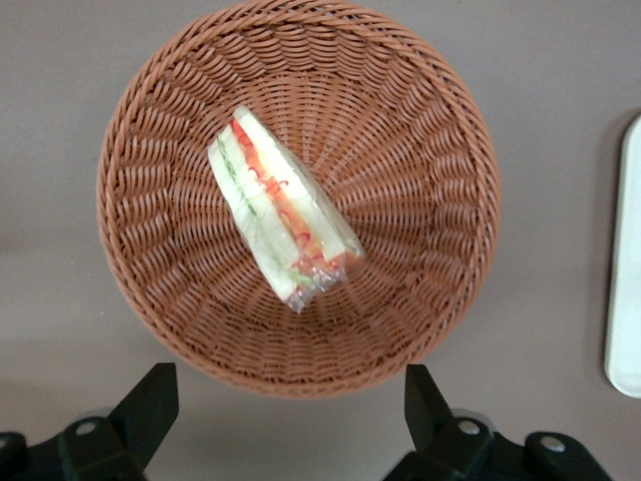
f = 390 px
the basket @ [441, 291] horizontal side vs hand: right
the sandwich fingertip range (mm): 105
camera-to-basket distance (mm): 305
